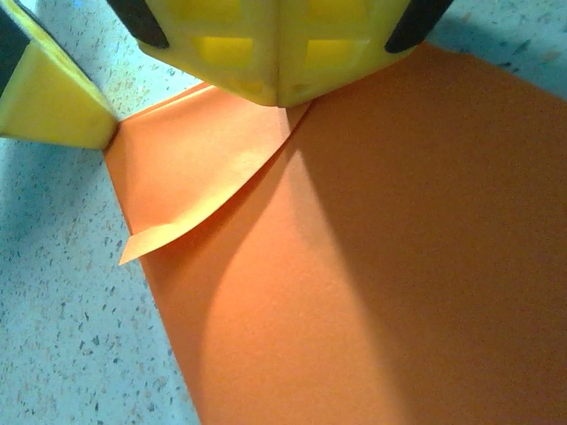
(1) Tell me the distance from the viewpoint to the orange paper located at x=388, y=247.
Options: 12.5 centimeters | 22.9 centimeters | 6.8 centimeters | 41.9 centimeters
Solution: 6.8 centimeters
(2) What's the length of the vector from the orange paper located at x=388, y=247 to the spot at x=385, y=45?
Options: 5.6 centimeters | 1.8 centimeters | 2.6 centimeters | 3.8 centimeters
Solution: 3.8 centimeters
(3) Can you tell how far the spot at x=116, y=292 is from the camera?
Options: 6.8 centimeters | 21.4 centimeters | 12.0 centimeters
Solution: 12.0 centimeters
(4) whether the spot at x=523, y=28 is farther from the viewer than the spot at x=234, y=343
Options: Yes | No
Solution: No
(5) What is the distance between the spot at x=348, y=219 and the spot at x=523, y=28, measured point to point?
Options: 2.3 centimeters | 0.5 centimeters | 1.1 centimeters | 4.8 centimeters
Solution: 4.8 centimeters
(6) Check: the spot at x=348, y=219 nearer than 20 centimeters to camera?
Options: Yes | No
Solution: Yes
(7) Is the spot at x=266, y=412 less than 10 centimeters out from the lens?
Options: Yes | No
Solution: Yes
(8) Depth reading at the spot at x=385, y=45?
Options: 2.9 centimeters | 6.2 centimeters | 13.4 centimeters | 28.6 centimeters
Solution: 6.2 centimeters
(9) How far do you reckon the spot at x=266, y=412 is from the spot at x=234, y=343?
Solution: 1.7 centimeters
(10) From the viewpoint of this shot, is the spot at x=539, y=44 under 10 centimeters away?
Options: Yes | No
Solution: Yes
